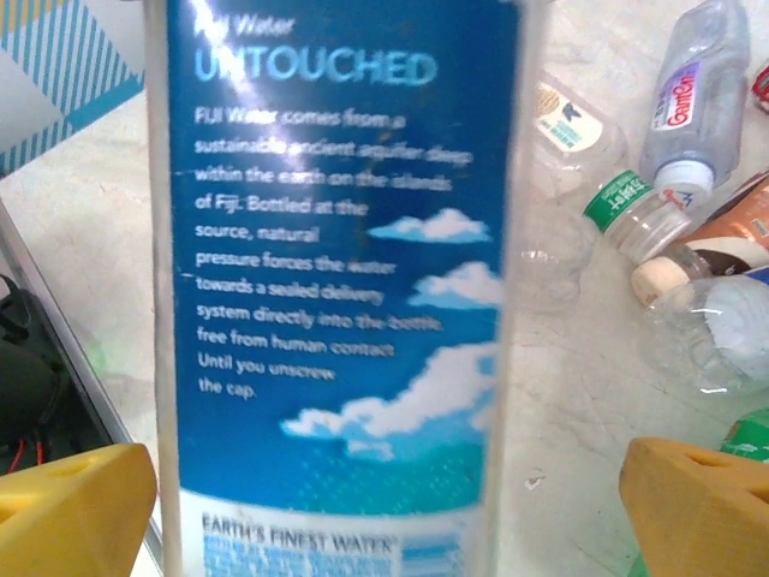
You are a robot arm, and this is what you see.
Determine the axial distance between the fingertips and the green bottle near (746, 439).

9.1 centimetres in the pointing direction.

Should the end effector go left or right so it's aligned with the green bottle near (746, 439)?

Right!

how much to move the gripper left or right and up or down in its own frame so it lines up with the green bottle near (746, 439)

Go 16.2 centimetres to the right and 8.0 centimetres down.

